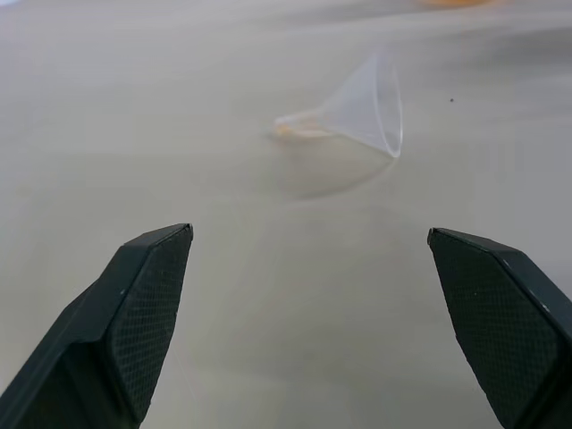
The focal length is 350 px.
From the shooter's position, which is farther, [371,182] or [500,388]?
[371,182]

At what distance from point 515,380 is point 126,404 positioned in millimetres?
72

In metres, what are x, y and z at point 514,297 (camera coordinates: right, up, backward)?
(0.043, -0.015, -0.066)

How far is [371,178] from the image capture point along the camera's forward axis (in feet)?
0.613

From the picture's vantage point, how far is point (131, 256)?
7.1cm

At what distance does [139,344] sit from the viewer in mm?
66

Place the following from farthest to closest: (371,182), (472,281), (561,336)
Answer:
(371,182), (472,281), (561,336)

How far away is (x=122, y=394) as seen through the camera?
0.201 ft

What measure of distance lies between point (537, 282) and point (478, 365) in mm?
23

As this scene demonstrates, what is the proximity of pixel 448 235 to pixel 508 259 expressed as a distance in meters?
0.021

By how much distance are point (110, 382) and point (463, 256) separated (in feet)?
0.258

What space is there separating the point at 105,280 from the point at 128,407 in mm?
23

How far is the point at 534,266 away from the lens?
2.78 inches

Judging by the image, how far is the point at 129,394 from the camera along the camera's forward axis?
0.062 m

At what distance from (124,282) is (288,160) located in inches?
5.85

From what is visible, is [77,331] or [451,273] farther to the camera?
[451,273]

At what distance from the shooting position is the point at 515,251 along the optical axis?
75 mm

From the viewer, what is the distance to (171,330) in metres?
0.082

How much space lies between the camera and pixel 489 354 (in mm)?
72

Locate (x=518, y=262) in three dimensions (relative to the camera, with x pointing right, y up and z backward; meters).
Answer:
(0.047, -0.009, -0.071)

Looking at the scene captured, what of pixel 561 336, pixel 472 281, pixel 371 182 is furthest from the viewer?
pixel 371 182

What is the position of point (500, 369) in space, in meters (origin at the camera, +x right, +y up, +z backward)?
(0.043, -0.031, -0.069)
